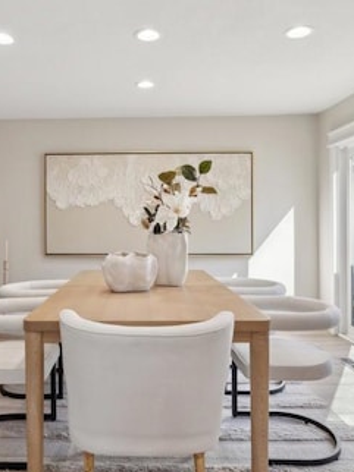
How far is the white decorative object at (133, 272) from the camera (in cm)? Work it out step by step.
Endpoints: (101, 270), (157, 270)
Real size ≈ 28.6 cm
Apparent size = 157 - 101 = 56 px
Focal length ≈ 430 px
Distance from the camera = focal length · real size / apparent size = 430 · 28.6 / 56 = 219.6 cm
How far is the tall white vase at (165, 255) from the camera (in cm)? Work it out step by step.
Endpoints: (168, 231), (168, 286)
Real size ≈ 31.3 cm
Apparent size = 286 - 231 = 55 px
Distance from the camera = focal length · real size / apparent size = 430 · 31.3 / 55 = 244.7 cm
